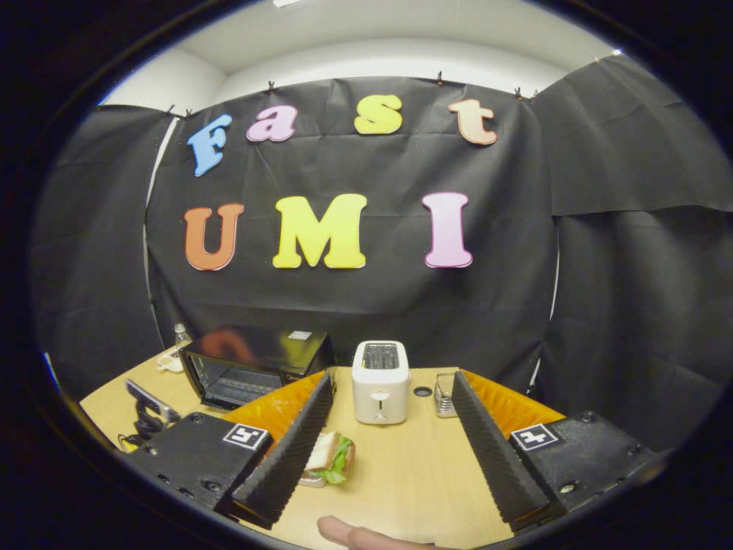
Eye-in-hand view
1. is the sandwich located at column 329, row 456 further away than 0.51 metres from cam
no
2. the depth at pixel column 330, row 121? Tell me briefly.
Roughly 0.846 metres from the viewpoint.
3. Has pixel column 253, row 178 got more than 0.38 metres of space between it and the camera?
yes
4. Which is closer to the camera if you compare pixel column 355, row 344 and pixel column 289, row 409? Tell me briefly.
Looks like pixel column 289, row 409.
